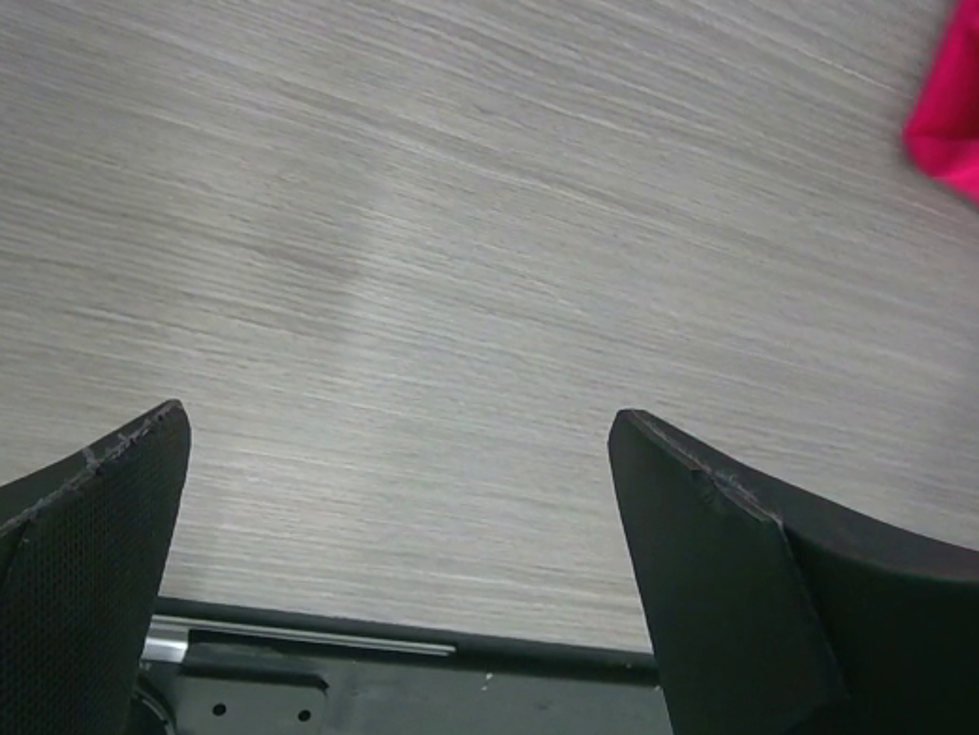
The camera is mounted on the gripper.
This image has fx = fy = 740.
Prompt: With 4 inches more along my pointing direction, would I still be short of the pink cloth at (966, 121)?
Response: yep

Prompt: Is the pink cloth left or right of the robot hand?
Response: With the gripper as reference, the pink cloth sits to the right.

